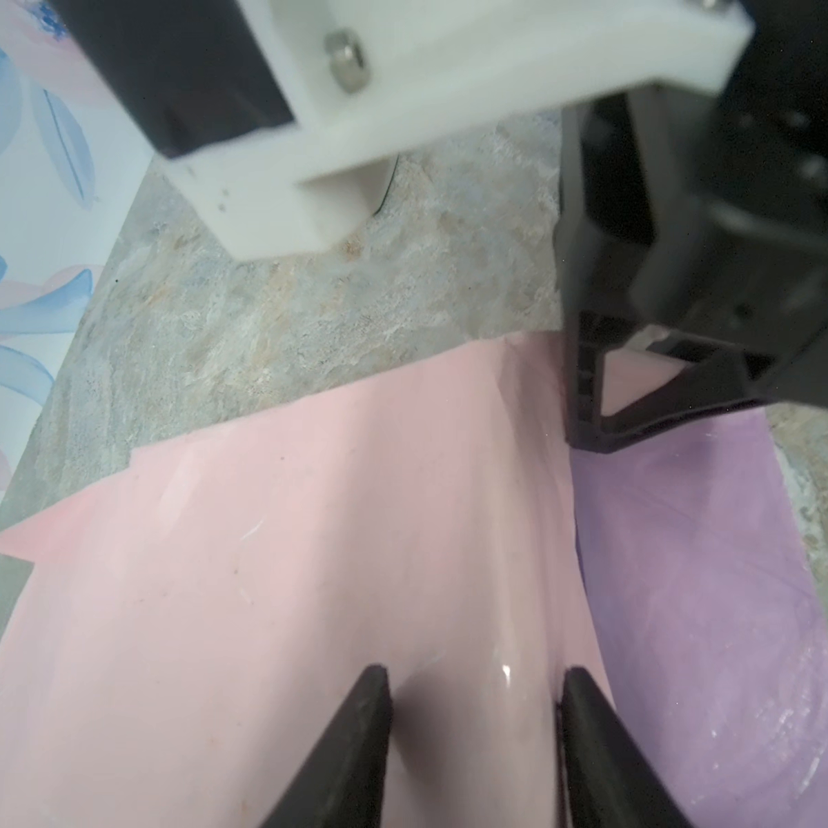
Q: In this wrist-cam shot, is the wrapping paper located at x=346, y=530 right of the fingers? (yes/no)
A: no
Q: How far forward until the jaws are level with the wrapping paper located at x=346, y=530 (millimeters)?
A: 24 millimeters or so.
